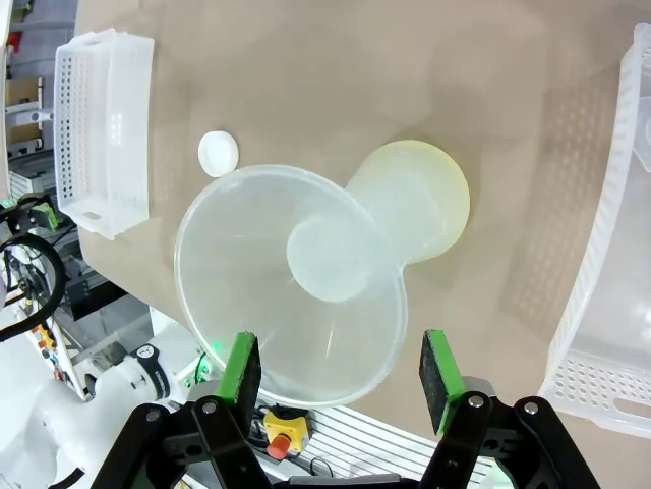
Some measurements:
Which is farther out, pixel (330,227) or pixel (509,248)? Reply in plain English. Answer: Seen from the camera, of pixel (330,227) and pixel (509,248) the further one is pixel (509,248).
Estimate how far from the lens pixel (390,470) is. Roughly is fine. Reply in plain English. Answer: Pixel (390,470) is at a depth of 634 millimeters.
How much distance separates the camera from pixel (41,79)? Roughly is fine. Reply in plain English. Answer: Measured from the camera, pixel (41,79) is 2214 millimeters away.
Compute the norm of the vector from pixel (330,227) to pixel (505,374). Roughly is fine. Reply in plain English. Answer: The distance from pixel (330,227) to pixel (505,374) is 269 millimeters.
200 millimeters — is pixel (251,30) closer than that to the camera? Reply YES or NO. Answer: NO
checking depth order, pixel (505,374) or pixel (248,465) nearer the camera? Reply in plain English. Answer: Comparing pixel (505,374) and pixel (248,465), the smaller distance from the camera belongs to pixel (248,465).
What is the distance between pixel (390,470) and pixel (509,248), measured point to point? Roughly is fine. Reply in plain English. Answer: The actual distance between pixel (390,470) and pixel (509,248) is close to 557 millimeters.
